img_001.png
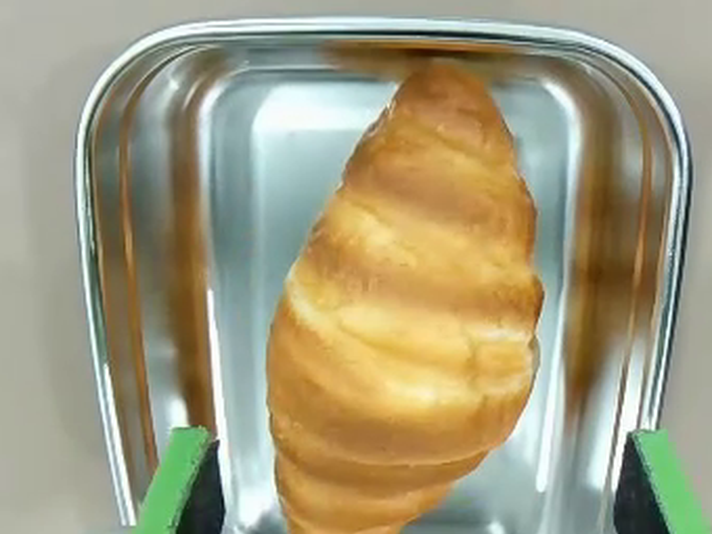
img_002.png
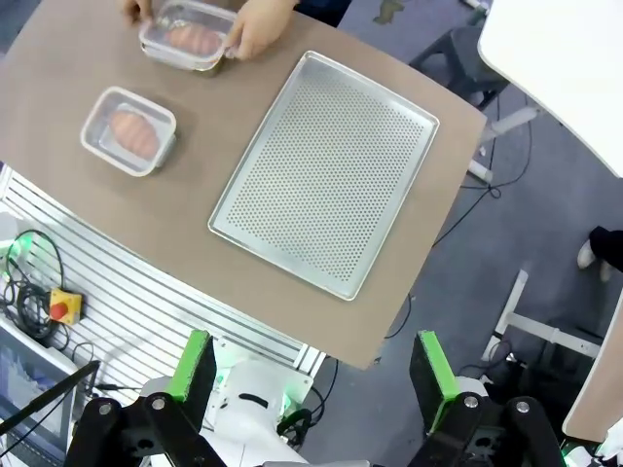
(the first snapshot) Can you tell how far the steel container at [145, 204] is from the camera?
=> 179 mm
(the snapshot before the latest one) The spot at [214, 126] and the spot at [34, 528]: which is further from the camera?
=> the spot at [34, 528]
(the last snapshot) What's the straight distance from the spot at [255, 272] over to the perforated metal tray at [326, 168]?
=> 235 mm
